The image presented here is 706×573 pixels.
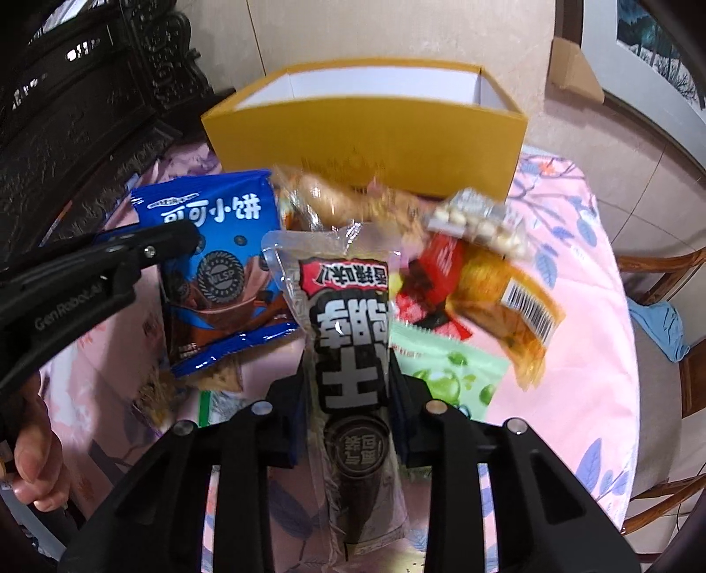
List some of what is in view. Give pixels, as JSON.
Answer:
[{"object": "clear-wrapped black snack stick", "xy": [348, 326]}]

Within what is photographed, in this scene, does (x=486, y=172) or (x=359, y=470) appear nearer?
(x=359, y=470)

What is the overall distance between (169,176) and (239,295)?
1.392 ft

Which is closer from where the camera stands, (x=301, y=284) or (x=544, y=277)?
(x=301, y=284)

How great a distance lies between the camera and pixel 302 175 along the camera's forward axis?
202 millimetres

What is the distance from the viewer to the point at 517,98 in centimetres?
29.0

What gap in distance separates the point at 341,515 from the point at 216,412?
0.130 metres

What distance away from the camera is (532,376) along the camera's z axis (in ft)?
0.494

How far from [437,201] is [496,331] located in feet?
0.480

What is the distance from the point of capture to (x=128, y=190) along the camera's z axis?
31.4 centimetres

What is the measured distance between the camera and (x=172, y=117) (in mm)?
350

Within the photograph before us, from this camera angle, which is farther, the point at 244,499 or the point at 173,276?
the point at 173,276

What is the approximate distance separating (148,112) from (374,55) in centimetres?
42.1

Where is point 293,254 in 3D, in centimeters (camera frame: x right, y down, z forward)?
(-2.2, -1.3, 10.5)

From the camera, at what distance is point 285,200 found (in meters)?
0.195

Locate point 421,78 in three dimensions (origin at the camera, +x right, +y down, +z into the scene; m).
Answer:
(0.108, -0.320, 0.310)

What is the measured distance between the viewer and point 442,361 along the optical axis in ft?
0.502

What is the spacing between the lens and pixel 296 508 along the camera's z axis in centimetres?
13.4
